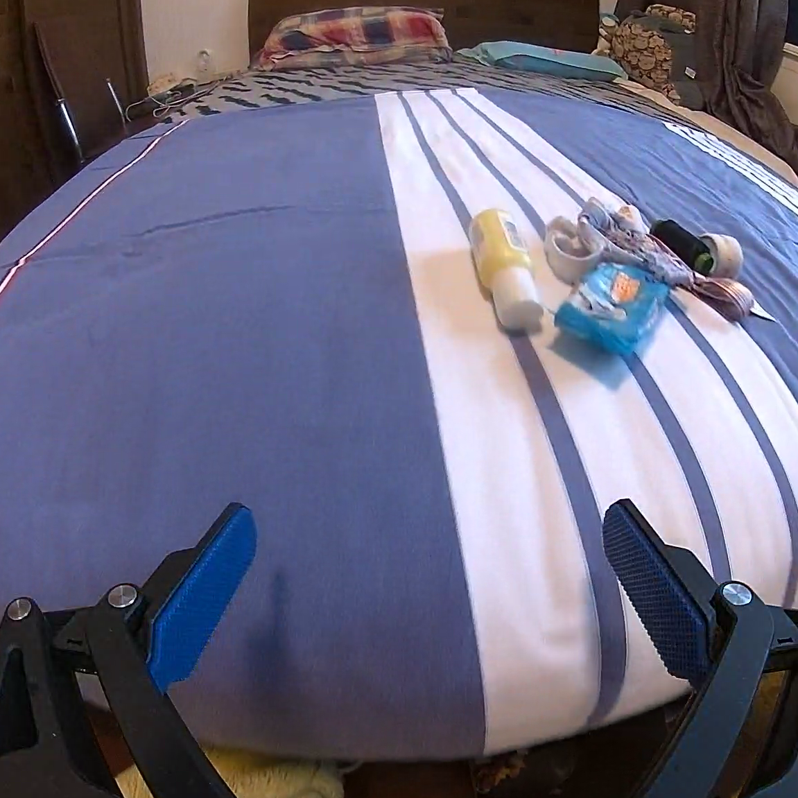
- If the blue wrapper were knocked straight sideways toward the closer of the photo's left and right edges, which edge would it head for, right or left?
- Right
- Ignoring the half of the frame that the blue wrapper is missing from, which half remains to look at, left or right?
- Right
